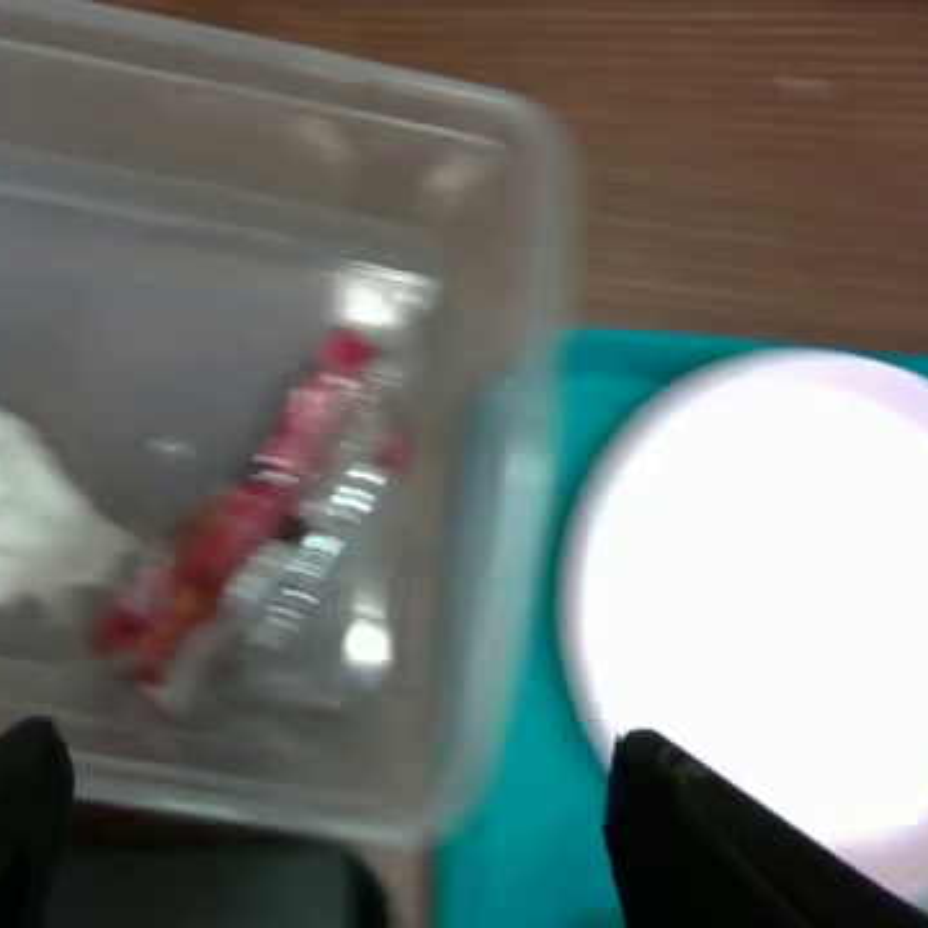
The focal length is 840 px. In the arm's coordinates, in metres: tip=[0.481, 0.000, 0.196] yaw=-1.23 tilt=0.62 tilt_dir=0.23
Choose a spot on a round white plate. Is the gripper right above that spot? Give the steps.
Round white plate: pixel (836, 619)
Spot straight below the gripper: (294, 655)
Error right in the picture ≈ 0.199 m
Error up in the picture ≈ 0.012 m
Picture right, in the arm's axes = (cos(yaw), sin(yaw)) = (cos(-1.23), sin(-1.23)) = (0.334, -0.942)
Picture up, in the arm's axes = (-sin(yaw), cos(yaw)) = (0.942, 0.334)
Move = error right × picture right + error up × picture up = 0.199 × (0.334, -0.942) + 0.012 × (0.942, 0.334) = (0.078, -0.183) m
Target = tip + move = (0.481, 0.000) + (0.078, -0.183) = (0.559, -0.183) m
Length of the move = √(0.078² + (-0.183)²) = 0.199 m
Lined up (within 0.02 m)? 0.199 ≥ 0.02, so no
